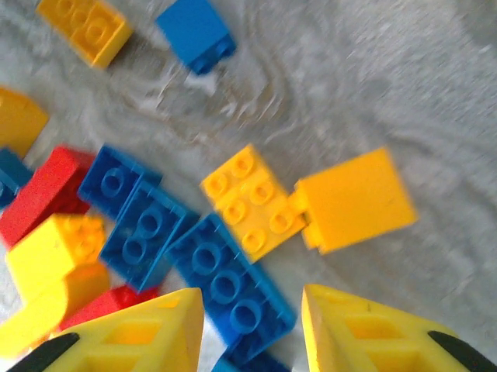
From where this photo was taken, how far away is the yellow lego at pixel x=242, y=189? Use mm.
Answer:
145 mm.
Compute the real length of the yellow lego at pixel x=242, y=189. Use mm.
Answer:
46 mm.
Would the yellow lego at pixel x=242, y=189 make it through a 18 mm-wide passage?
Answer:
No.
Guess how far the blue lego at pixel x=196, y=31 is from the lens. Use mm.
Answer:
167 mm.
